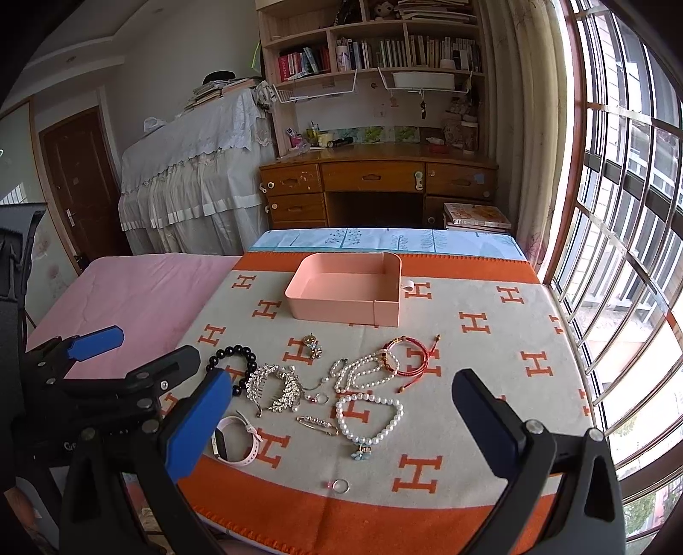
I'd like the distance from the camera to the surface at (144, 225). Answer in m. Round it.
Approx. 1.5 meters.
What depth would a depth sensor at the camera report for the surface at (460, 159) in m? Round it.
Approx. 1.0 meters.
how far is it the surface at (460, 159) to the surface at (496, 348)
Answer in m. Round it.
Approx. 1.0 meters.
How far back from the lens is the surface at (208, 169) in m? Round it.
Approx. 1.2 meters.
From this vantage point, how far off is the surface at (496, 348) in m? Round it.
Approx. 0.3 meters.
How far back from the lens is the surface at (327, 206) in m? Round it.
Approx. 1.3 meters.
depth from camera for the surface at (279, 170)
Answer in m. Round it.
Approx. 1.2 meters.
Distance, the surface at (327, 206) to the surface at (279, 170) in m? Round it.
Approx. 0.3 meters.
